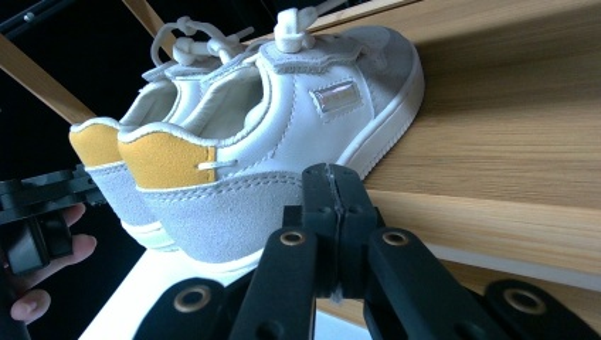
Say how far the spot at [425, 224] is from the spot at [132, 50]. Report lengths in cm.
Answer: About 124.8 cm.
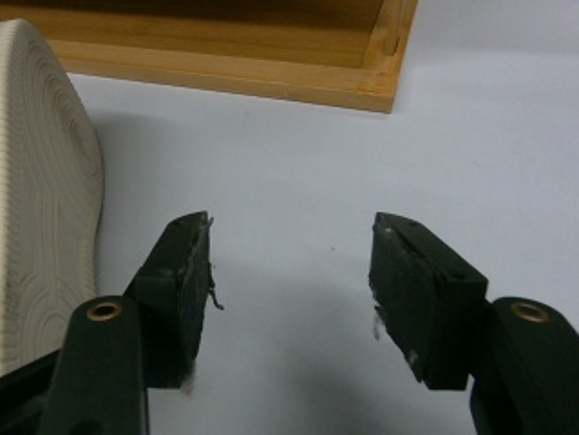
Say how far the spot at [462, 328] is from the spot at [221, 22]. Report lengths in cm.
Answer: About 24.4 cm.
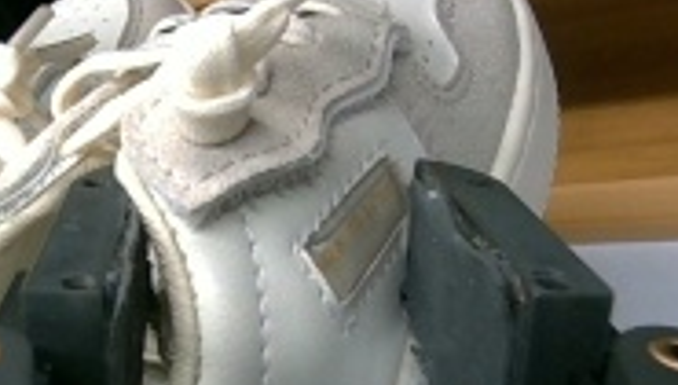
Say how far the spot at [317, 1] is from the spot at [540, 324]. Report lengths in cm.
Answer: About 8.0 cm.
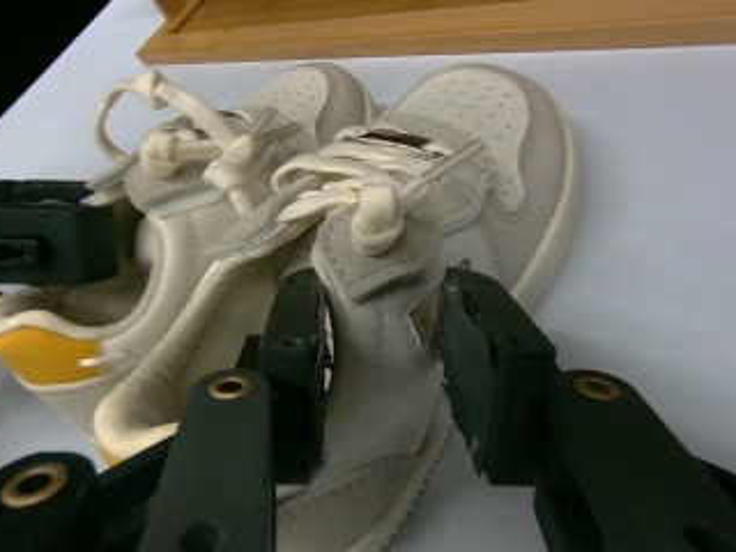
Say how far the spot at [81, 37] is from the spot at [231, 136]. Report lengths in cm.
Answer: About 42.4 cm.
